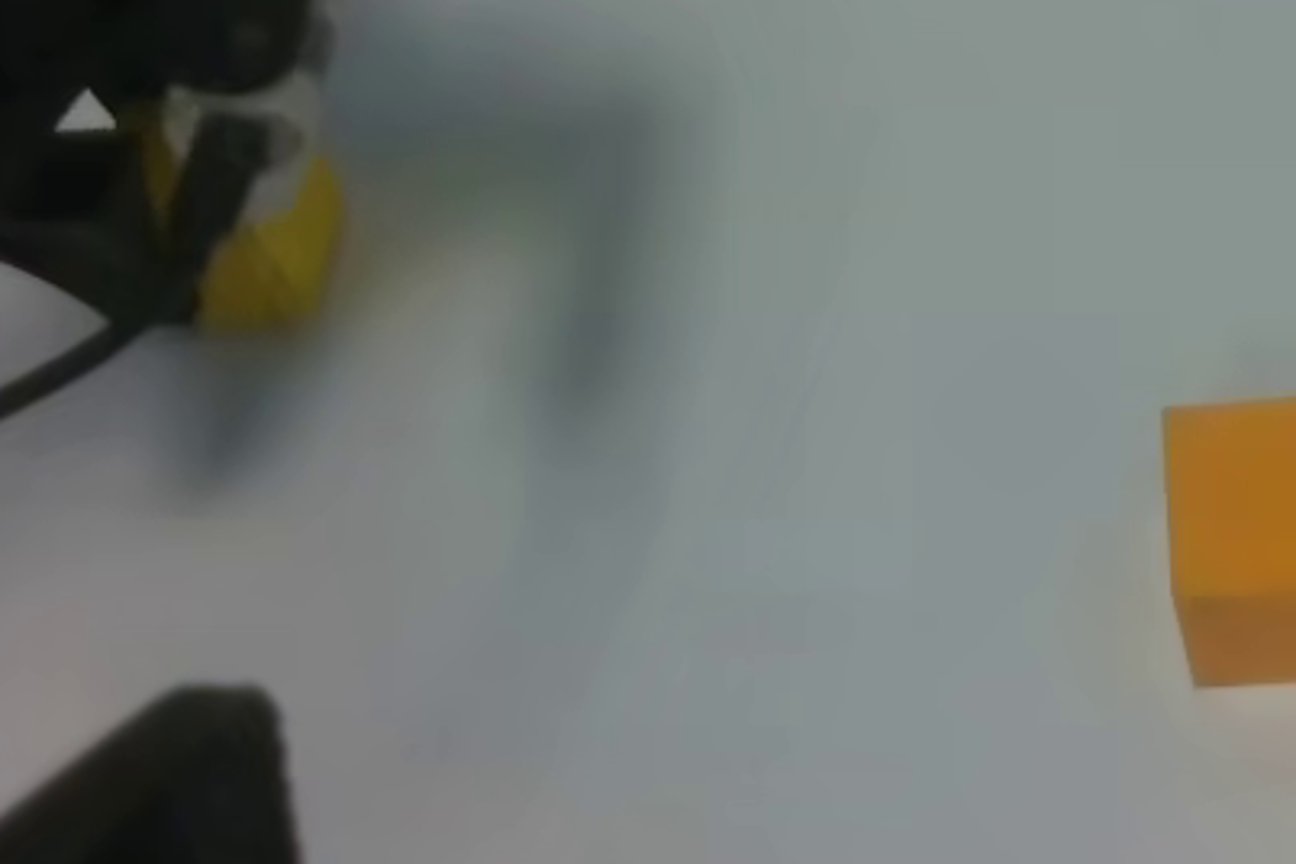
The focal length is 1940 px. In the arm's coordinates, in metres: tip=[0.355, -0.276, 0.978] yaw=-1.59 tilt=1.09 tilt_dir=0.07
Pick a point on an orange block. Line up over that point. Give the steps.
Orange block: pixel (1275, 485)
Spot straight below the gripper: below the image
Gap right in the image ≈ 0.029 m
Gap up in the image ≈ 0.144 m
Image right, in the arm's axes = (cos(yaw), sin(yaw)) = (cos(-1.59), sin(-1.59)) = (-0.019, -1.000)
Image up, in the arm's axes = (-sin(yaw), cos(yaw)) = (1.000, -0.019)
Move = gap right × image right + gap up × image up = 0.029 × (-0.019, -1.000) + 0.144 × (1.000, -0.019) = (0.143, -0.032) m
New position = tip + move = (0.355, -0.276) + (0.143, -0.032) = (0.498, -0.308) m
Length of the move = √(0.143² + (-0.032)²) = 0.147 m
Lined up to begin with (within 0.02 m)? 0.147 ≥ 0.02, so no
